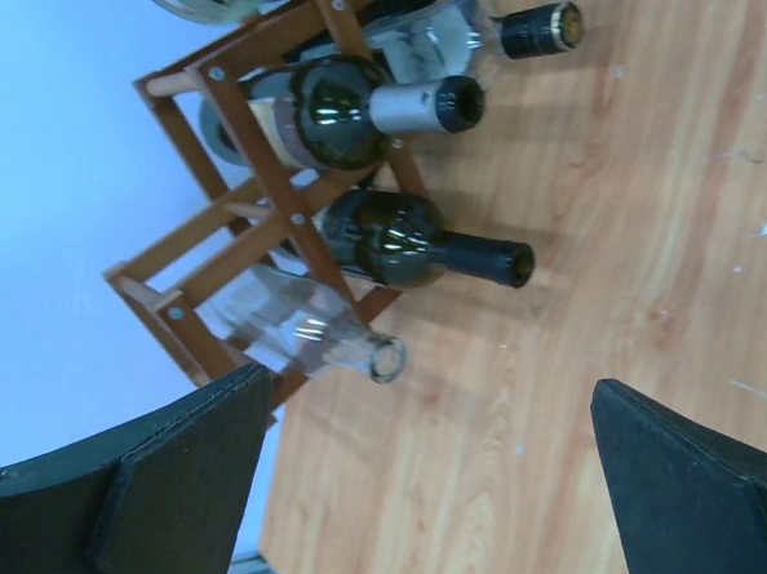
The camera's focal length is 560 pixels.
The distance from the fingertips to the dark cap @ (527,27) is 288 millimetres.
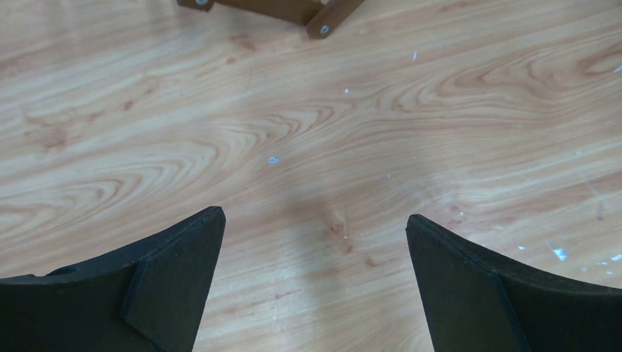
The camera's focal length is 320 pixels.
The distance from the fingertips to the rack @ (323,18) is 174 millimetres.
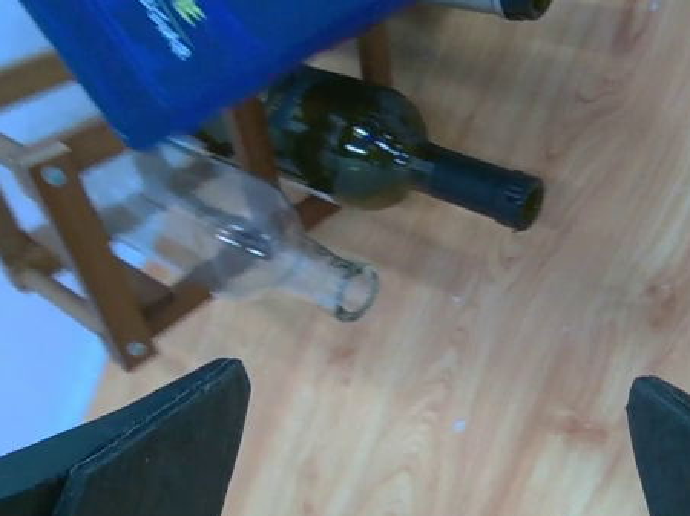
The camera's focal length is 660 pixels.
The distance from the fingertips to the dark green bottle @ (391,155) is 241 millimetres.
